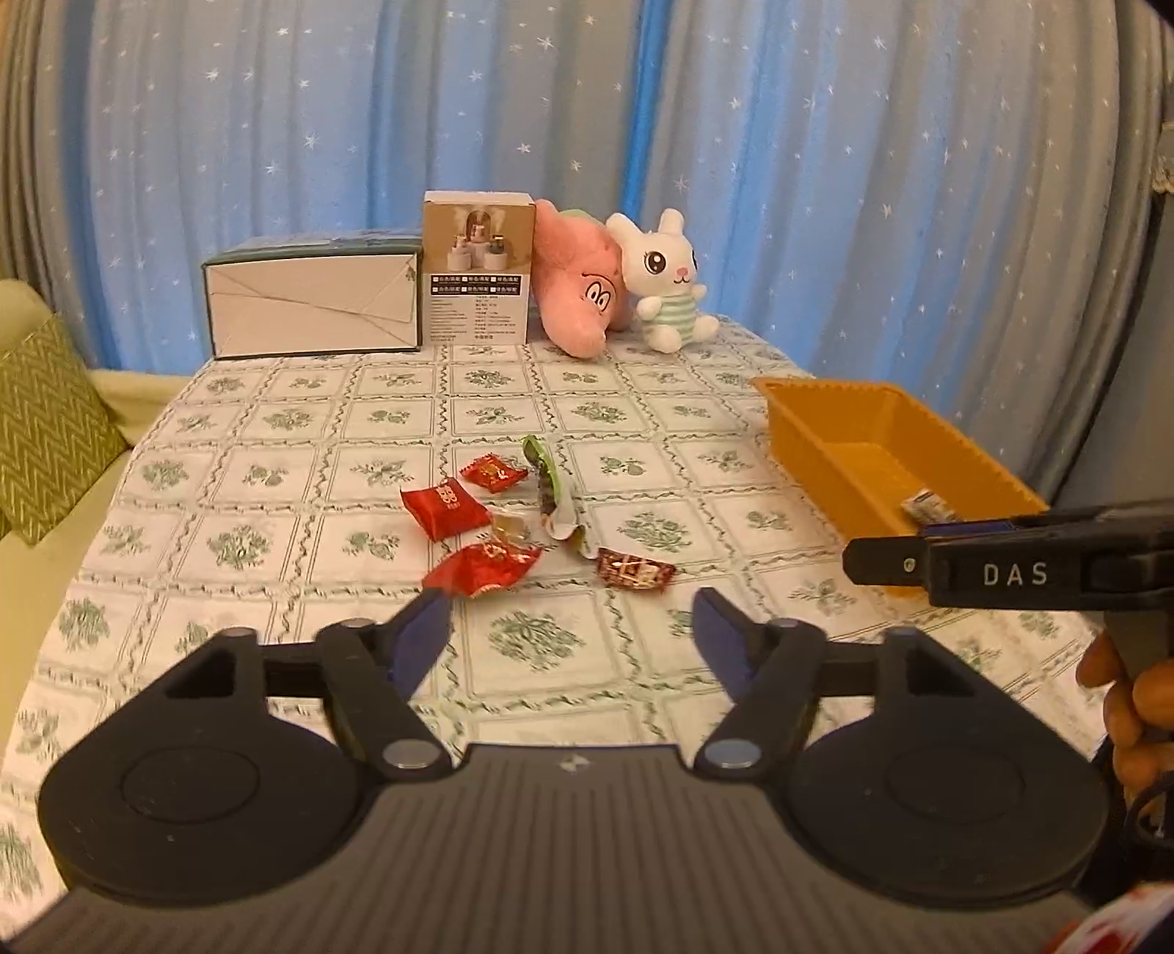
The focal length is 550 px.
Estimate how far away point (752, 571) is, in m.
0.36
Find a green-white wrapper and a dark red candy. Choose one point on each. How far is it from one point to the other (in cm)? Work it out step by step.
Green-white wrapper: pixel (551, 492), depth ≈ 38.3 cm
Dark red candy: pixel (635, 569), depth ≈ 33.9 cm
Offset across the image ≈ 7.1 cm
Depth offset = 38.3 − 33.9 = 4.4 cm
Total distance = √(offset across the image² + depth offset²) = √(7.1² + 4.4²) = 8.4 cm
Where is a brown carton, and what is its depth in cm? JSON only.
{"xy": [478, 276], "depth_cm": 61.9}
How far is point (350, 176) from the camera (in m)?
0.81
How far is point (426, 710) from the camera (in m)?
0.25
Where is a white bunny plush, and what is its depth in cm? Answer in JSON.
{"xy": [665, 279], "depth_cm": 64.6}
